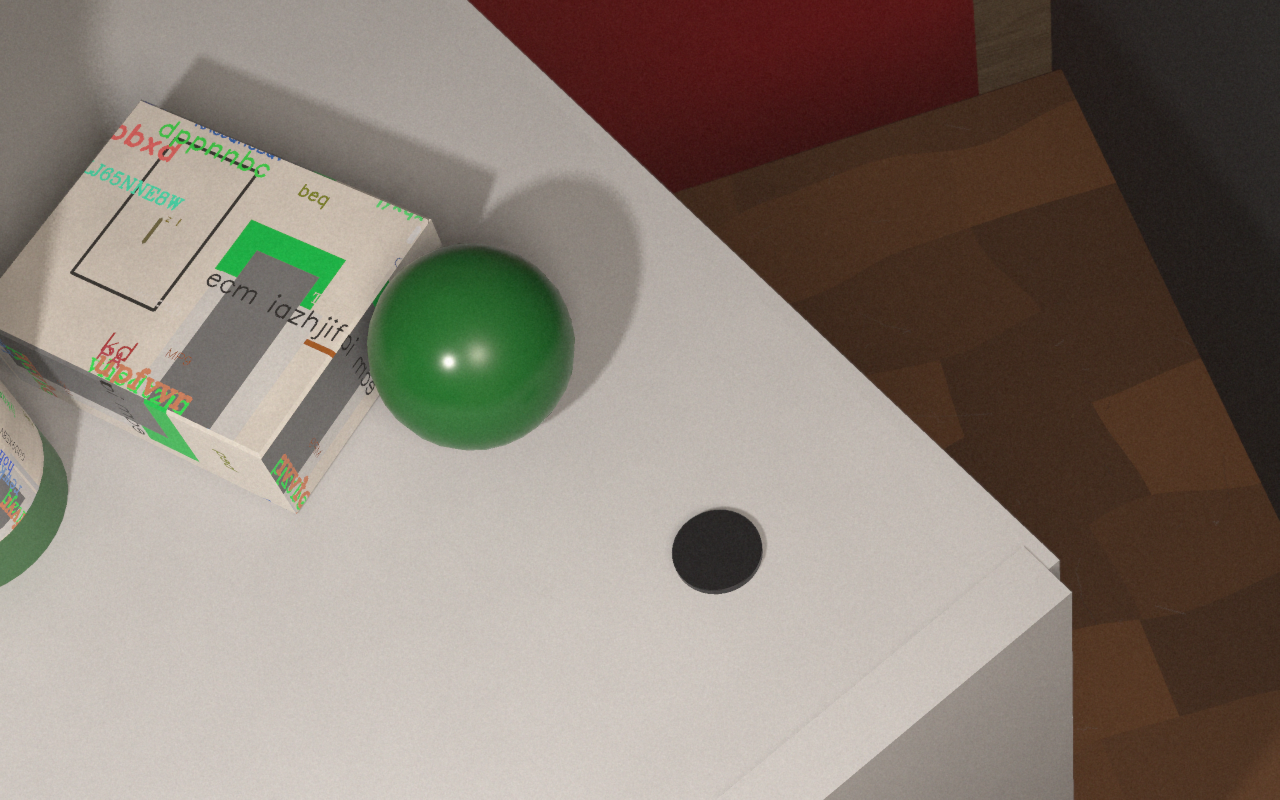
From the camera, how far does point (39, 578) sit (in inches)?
20.68

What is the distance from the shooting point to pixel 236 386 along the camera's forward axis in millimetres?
509

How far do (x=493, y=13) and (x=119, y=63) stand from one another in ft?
1.682

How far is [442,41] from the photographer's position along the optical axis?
58.7 cm

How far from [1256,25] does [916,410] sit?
0.803 feet

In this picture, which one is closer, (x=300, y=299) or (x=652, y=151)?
(x=300, y=299)

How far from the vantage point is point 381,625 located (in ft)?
1.654

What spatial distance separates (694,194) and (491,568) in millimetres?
453

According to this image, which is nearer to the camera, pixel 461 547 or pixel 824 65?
pixel 461 547

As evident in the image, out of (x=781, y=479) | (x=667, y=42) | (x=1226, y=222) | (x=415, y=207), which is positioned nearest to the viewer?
(x=781, y=479)

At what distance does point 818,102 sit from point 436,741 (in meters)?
0.785

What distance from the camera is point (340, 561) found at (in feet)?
1.687

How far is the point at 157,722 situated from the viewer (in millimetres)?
501

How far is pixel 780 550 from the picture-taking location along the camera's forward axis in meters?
0.497

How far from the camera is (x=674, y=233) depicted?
0.544 meters

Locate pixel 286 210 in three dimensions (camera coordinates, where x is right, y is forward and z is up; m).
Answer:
(-0.083, 0.532, 0.044)

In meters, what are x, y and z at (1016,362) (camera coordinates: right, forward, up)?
(0.145, 0.874, 0.014)
